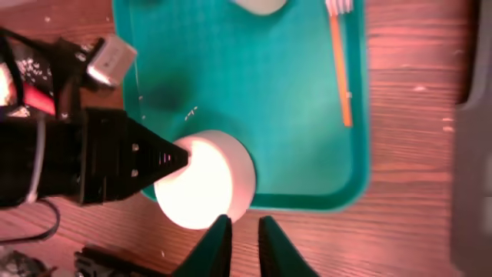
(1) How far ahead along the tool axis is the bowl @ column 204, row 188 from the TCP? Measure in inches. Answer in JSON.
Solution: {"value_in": 5.5}
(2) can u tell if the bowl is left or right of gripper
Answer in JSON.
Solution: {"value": "left"}
